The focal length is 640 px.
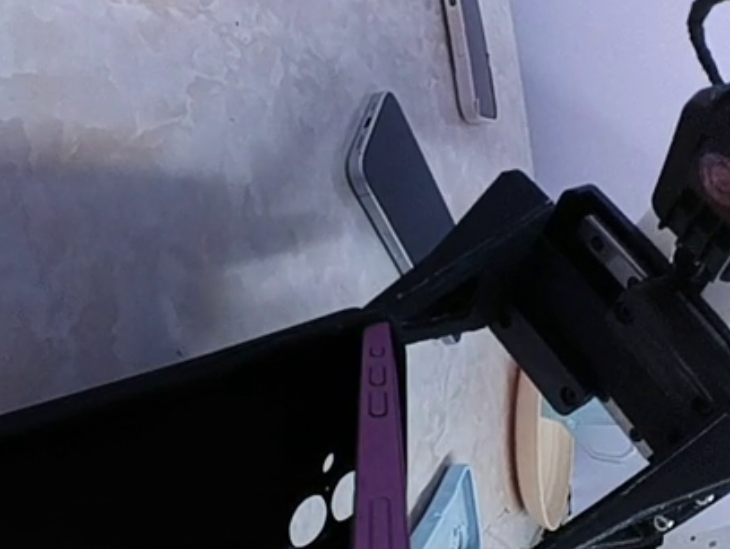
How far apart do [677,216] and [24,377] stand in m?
0.17

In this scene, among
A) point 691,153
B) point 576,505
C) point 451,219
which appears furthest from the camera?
point 576,505

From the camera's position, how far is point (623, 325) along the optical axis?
191mm

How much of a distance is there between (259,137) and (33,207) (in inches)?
4.13

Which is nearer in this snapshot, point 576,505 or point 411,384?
point 411,384

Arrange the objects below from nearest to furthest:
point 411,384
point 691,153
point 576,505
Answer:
point 691,153 < point 411,384 < point 576,505

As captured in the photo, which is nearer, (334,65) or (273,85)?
(273,85)

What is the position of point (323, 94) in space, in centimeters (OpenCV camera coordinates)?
(-1.8, -8.1, 27.6)

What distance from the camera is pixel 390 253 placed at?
32.6 centimetres

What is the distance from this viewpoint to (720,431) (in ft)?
0.51

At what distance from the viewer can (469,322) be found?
8.29 inches

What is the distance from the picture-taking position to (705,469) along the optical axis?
0.15 meters

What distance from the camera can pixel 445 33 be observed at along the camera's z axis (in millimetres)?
447

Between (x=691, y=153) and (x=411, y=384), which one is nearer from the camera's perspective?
(x=691, y=153)

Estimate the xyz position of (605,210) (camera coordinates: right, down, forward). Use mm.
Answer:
(83, -23, 208)

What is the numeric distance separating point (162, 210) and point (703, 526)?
2.624 ft

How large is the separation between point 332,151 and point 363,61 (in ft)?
0.22

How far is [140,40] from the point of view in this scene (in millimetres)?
177

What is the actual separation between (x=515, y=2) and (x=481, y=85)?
1.180 feet

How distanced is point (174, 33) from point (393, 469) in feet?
0.51

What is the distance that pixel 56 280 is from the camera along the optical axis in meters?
0.15

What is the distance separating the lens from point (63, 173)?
0.15 meters

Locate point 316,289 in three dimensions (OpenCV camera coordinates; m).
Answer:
(-0.020, 0.006, 0.258)
